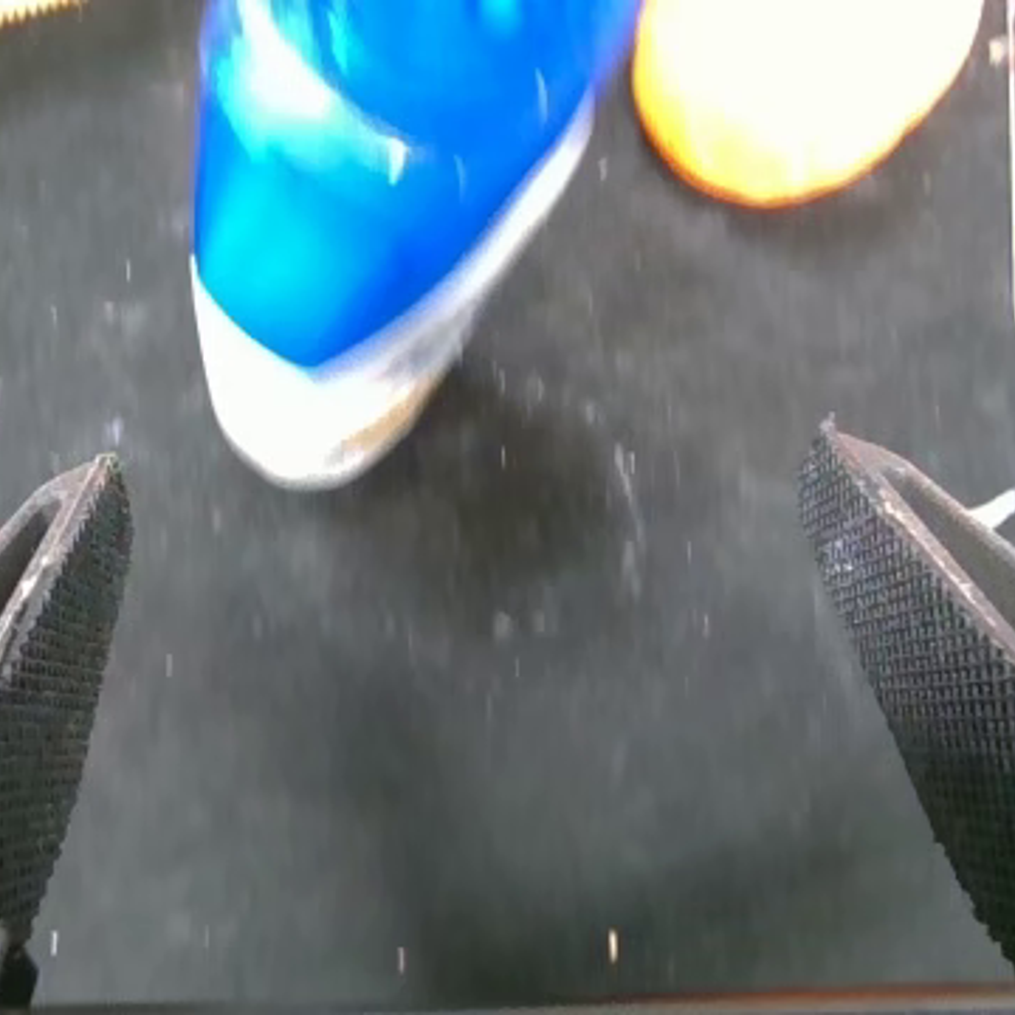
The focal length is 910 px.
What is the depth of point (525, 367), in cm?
24.6
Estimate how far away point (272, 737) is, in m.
0.230
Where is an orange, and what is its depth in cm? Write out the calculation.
Position in the image: (788, 85)
Endpoints: (635, 102), (934, 102)
Size in pixels = 934 − 635 = 299 px
Actual size ≈ 7.0 cm
Depth = focal length × actual size ÷ size in pixels = 910 × 7.0 ÷ 299 = 21.3 cm
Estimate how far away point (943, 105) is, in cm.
26.4
